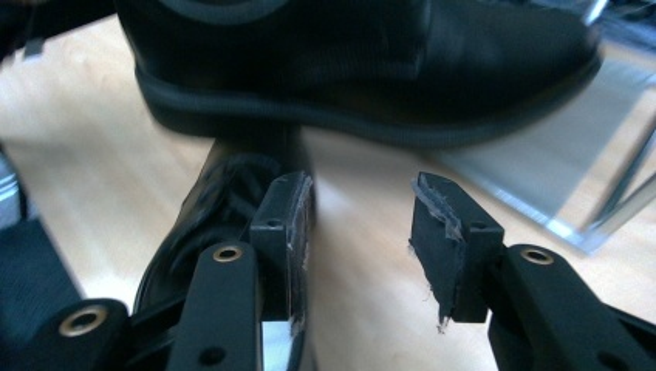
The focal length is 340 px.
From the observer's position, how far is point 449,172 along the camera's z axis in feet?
0.979

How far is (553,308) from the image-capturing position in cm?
5.4

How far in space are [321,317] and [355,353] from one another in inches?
1.24

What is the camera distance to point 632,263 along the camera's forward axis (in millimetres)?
242

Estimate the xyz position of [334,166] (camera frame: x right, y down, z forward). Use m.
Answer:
(0.007, -0.017, 0.309)

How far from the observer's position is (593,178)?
288 millimetres

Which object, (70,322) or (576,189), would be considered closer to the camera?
(70,322)

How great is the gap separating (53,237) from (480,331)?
33.5 cm

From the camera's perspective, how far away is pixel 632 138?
315mm

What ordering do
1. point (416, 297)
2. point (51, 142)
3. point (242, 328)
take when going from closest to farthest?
point (242, 328), point (416, 297), point (51, 142)

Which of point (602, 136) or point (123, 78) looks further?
point (123, 78)

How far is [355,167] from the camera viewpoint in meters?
0.307

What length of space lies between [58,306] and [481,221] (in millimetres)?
310

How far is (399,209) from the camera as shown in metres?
0.278

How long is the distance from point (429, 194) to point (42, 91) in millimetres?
489

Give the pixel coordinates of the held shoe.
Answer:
(348, 70)

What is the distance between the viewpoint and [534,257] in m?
0.069

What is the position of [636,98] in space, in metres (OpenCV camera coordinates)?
(0.322, -0.091, 0.349)
